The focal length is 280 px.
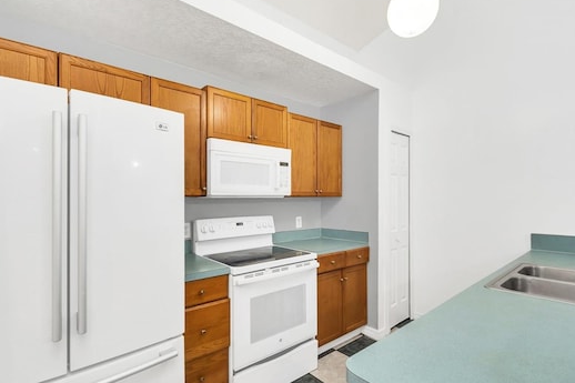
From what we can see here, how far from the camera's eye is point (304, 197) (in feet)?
9.40

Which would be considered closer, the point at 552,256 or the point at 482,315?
the point at 482,315

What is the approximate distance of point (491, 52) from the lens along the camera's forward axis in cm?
263

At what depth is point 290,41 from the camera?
2089mm

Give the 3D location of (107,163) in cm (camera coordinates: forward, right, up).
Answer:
(116, -76, 12)

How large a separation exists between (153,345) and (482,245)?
113 inches

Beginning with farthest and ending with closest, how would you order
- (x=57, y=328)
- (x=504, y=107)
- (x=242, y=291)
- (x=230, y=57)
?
1. (x=504, y=107)
2. (x=230, y=57)
3. (x=242, y=291)
4. (x=57, y=328)

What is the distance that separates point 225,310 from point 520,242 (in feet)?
8.42

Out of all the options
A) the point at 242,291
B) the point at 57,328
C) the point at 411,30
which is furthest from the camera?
the point at 242,291

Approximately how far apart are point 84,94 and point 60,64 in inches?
25.7

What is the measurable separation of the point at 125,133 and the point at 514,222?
10.0 feet

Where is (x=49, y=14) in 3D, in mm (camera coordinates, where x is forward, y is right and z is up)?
(1676, -1425, 1051)

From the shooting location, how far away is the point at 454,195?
2.85 meters

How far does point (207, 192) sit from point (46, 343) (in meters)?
1.24

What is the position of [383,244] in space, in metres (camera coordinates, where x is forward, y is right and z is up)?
(2.74, 0.95, -0.53)

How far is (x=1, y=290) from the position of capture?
3.02ft

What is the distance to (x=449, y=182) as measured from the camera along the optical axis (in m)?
2.89

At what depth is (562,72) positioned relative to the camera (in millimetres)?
2293

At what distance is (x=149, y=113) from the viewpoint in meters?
1.30

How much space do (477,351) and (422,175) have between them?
8.48 ft

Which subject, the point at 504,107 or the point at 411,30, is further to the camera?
the point at 504,107

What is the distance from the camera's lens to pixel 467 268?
275 centimetres

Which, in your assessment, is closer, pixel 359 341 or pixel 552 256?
pixel 552 256
